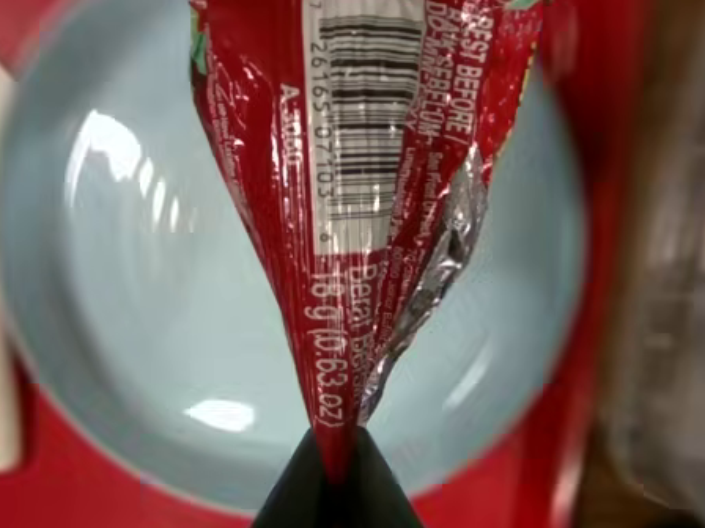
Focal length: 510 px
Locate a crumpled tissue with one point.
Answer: not found
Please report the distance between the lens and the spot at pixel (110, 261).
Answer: 6.9 inches
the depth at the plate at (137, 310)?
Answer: 7.0 inches
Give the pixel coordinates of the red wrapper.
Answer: (358, 168)
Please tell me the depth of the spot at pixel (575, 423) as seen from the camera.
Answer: 6.9 inches
